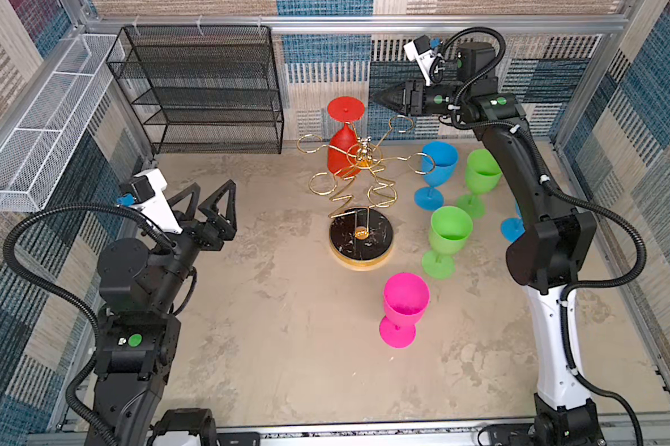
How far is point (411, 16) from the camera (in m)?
0.969
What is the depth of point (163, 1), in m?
0.924
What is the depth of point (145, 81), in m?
1.071
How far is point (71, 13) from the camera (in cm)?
91.3
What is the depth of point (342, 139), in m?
0.906
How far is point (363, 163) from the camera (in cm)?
80.2
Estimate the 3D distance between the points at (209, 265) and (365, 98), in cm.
51.7
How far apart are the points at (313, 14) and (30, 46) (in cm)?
55.8
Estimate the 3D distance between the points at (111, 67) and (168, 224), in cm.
47.6
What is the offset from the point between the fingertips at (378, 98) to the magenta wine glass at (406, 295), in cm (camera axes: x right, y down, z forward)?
4.6, 37.7, -6.0
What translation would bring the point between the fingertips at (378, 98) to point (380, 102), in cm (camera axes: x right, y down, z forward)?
0.1, 1.5, -3.5
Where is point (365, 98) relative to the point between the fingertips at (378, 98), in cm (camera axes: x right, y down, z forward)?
-2.4, -0.7, 3.2
